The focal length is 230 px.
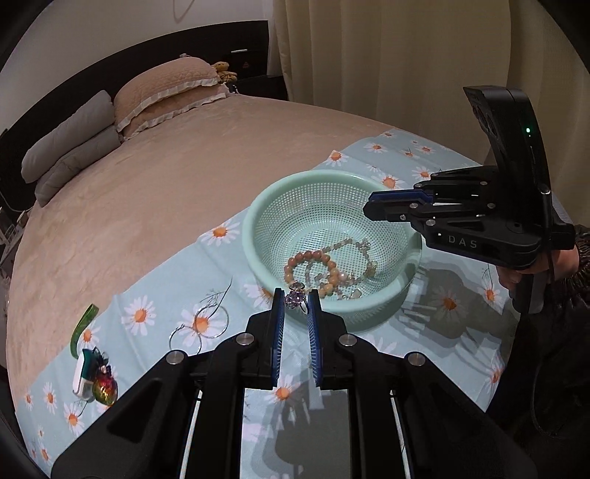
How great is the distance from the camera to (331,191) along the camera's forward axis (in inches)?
12.93

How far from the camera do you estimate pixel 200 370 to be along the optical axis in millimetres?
65

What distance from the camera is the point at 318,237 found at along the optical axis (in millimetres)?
333

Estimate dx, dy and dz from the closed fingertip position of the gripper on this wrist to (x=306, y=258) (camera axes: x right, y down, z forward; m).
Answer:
(0.016, -0.011, 0.173)

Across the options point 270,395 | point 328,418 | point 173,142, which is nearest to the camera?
point 328,418

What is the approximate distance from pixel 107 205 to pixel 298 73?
4.742 feet

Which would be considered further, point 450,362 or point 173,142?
point 173,142

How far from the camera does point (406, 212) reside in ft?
0.521

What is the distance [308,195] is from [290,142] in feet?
0.993

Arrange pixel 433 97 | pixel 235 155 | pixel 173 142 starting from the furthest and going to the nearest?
1. pixel 433 97
2. pixel 173 142
3. pixel 235 155

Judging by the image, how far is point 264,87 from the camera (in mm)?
1396

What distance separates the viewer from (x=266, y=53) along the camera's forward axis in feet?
4.621

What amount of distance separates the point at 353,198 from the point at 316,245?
0.293ft

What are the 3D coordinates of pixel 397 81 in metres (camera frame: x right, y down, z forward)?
(0.531, -0.821, 0.873)

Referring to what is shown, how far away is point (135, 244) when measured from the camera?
33.9cm

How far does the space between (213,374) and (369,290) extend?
0.251 metres

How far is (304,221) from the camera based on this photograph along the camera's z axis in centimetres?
34.8

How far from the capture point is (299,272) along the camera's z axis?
29.8cm

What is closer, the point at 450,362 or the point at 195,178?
the point at 450,362

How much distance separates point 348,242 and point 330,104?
4.492 ft

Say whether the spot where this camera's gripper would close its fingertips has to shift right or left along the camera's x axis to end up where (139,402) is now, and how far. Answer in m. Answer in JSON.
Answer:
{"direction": "left", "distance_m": 0.045}

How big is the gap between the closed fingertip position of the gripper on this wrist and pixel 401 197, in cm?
12.2

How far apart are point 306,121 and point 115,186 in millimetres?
640

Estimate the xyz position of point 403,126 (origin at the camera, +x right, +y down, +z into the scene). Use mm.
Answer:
(588, -620, 1021)

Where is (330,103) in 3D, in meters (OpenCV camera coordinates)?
(0.241, -0.924, 1.321)

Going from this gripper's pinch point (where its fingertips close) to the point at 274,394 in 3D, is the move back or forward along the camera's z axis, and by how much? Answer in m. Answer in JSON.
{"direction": "forward", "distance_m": 0.065}
